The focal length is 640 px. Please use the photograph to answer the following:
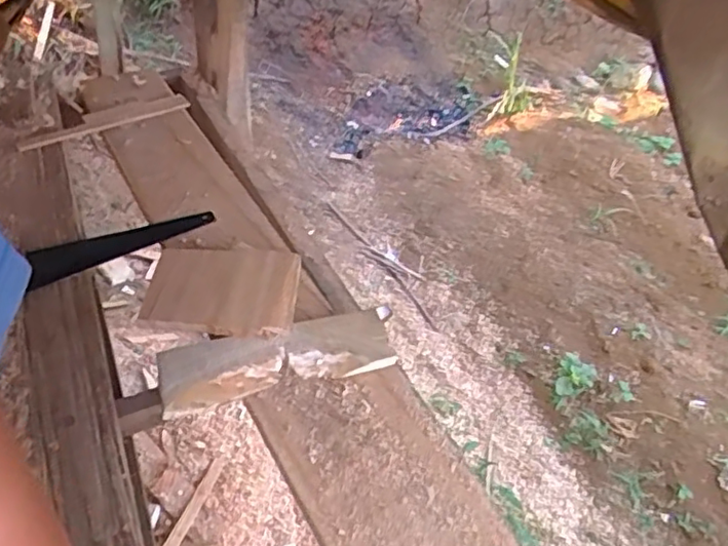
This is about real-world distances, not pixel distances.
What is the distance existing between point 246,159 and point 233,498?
0.734 m

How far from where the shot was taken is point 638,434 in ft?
7.308

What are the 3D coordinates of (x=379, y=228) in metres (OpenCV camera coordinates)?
(0.063, -0.187, 2.697)

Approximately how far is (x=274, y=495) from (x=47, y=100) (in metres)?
0.998

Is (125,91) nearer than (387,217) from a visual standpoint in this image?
Yes

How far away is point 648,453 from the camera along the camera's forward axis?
220.6 centimetres

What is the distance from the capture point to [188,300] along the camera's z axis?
849 mm

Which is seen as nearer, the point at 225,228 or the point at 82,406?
the point at 82,406

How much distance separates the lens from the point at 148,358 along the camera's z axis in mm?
1599

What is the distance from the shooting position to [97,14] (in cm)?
255.4

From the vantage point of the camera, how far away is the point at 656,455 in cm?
220.1

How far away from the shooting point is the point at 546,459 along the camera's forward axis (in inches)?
87.55

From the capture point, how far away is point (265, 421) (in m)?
0.759

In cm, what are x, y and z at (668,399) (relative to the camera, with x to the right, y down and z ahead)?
(106.5, 44.4, 229.5)

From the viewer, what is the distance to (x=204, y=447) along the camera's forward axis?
1.423m

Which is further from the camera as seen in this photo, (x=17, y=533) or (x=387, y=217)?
(x=387, y=217)

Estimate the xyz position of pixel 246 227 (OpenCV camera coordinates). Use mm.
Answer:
(-184, -72, 1002)

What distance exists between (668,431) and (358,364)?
1821 mm

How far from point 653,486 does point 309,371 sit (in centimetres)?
178.7

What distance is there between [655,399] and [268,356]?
1.899 metres

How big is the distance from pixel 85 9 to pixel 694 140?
267.3 centimetres

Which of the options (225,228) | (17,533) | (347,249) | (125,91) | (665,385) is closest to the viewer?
(17,533)

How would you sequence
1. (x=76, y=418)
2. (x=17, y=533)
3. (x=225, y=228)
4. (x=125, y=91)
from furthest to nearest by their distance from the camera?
(x=125, y=91), (x=225, y=228), (x=76, y=418), (x=17, y=533)
